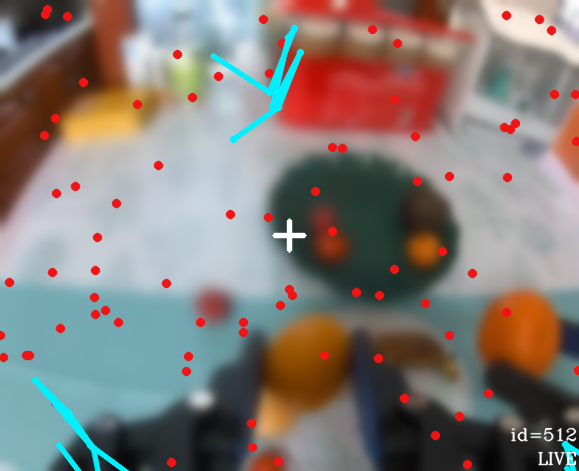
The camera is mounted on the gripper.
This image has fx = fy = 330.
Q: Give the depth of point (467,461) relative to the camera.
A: The camera is 2.3 inches from point (467,461).
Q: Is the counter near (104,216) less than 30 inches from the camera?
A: Yes
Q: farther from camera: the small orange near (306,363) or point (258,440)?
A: Point (258,440) is more distant.
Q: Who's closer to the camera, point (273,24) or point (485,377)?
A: The nearer one is point (485,377).
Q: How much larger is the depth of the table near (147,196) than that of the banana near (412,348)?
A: Around 6.0 inches, I think.
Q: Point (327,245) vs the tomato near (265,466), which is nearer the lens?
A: Pretty sure it's the tomato near (265,466).
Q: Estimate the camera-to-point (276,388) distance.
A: Approximately 4.0 inches.
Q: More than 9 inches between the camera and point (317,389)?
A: No
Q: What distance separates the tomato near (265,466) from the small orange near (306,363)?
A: Estimated: 6.9 inches.
